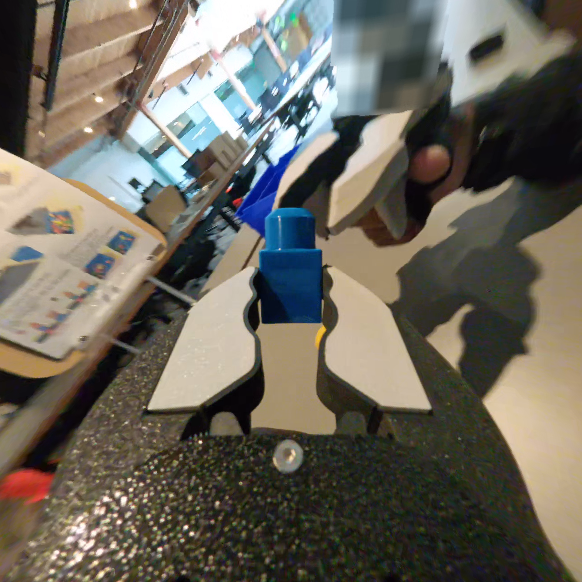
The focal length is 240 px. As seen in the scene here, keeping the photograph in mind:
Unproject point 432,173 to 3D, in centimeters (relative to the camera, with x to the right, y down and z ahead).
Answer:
(7.9, -6.5, 13.5)

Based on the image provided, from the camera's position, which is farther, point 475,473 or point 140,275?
point 140,275

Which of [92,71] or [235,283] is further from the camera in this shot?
[92,71]

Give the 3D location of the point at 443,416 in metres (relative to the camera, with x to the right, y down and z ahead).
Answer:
(0.039, 0.032, 0.062)

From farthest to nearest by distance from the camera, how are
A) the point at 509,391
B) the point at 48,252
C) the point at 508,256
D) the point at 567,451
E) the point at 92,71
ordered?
the point at 92,71 → the point at 48,252 → the point at 508,256 → the point at 509,391 → the point at 567,451

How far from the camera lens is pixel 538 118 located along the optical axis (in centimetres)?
20.5

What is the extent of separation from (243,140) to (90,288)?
2.970 m

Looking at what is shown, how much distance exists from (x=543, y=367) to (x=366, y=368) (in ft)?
0.595

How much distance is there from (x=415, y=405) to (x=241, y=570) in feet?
0.164

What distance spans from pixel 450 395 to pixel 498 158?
0.254 m

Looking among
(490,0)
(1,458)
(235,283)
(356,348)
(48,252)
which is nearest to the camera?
(356,348)

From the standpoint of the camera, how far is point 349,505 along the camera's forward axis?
0.044m

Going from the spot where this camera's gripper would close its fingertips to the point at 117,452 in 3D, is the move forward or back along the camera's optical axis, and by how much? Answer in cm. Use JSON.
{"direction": "back", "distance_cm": 9.0}

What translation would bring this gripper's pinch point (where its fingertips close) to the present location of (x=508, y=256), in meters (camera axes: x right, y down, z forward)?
(0.203, -0.022, 0.083)

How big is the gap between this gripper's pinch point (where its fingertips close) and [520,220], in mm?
254

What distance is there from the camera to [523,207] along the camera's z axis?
248 millimetres

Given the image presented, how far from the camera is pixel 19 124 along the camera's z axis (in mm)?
2743

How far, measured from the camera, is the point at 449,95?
0.133m

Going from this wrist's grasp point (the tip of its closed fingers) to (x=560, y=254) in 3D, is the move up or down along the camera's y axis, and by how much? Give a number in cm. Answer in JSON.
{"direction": "up", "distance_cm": 2.0}

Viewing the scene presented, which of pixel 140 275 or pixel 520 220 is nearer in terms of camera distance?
pixel 520 220

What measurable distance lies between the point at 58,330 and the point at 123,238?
0.204 m

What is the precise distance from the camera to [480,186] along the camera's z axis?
0.232 m

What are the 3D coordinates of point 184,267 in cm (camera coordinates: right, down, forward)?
(-97.4, -21.1, 222.6)

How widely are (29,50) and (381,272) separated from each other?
3487mm

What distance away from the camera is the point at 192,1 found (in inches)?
173.23

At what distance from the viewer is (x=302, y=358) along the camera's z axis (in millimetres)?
308

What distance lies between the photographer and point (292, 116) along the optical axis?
12.441ft
